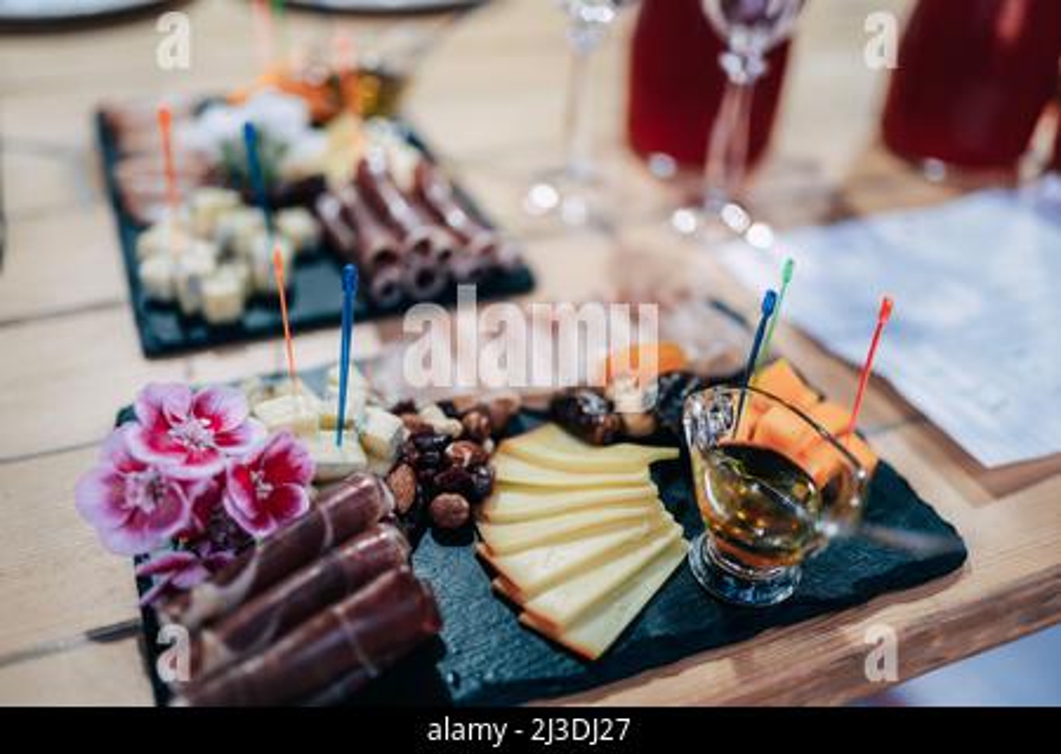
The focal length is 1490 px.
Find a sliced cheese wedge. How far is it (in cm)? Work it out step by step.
Position in the image: (562, 526)
Edge pixels: (484, 540), (658, 510)
Size in pixels = sqrt((658 - 484)^2 + (540 - 510)^2) = 177 px
Physical size ≈ 6.3 cm
Depth = focal length * physical size / size in pixels = 1490 * 6.3 / 177 = 53.0 cm
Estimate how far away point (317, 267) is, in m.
0.685
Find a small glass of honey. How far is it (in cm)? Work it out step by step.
Position in the image: (765, 493)
Edge pixels: (753, 387), (772, 604)
Size in pixels = sqrt((772 - 753)^2 + (604 - 387)^2) = 218 px
Physical size ≈ 7.6 cm
Depth = focal length * physical size / size in pixels = 1490 * 7.6 / 218 = 51.9 cm
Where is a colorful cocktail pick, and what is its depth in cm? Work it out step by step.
Position in the image: (345, 342)
Edge pixels: (338, 446), (350, 265)
Size in pixels = sqrt((350 - 338)^2 + (446 - 265)^2) = 181 px
Physical size ≈ 6.1 cm
Depth = focal length * physical size / size in pixels = 1490 * 6.1 / 181 = 50.2 cm
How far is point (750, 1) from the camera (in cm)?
66.6
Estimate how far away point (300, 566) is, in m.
0.489
